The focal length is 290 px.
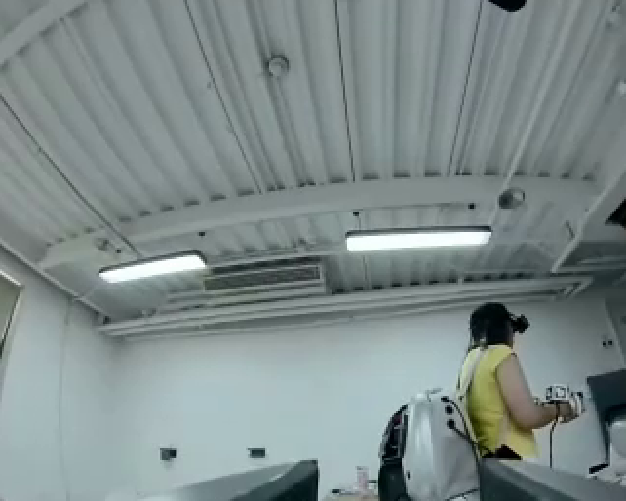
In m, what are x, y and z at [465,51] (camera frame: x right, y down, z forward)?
(0.772, -1.185, 1.450)

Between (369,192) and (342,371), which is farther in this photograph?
(342,371)

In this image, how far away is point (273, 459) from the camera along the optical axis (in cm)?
268.7

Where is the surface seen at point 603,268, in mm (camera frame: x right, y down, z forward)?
(3256, 30, 2370)

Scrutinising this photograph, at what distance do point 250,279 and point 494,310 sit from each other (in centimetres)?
240.9

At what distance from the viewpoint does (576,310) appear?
2744mm

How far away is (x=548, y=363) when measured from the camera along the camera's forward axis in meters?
2.472

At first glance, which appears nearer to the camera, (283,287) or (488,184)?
(488,184)

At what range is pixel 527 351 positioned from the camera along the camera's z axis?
8.624ft

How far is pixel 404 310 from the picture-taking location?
125.84 inches

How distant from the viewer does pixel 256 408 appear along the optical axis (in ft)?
10.044

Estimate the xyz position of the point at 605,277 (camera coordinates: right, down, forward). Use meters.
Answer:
(3.840, 0.169, 2.742)

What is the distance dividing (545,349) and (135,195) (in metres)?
4.401

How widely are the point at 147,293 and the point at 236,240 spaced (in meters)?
1.671

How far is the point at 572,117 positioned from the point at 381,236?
1.695 meters

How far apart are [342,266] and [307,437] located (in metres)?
1.882

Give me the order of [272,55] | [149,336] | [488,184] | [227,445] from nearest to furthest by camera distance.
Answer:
[272,55] < [488,184] < [227,445] < [149,336]

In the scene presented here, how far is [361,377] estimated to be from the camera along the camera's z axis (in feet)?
9.761

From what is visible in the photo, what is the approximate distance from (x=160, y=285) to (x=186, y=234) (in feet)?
3.612

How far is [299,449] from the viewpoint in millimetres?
2688

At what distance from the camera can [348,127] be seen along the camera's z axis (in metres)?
1.973

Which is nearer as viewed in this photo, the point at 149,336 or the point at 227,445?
the point at 227,445

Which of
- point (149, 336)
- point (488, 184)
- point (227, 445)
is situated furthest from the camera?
point (149, 336)
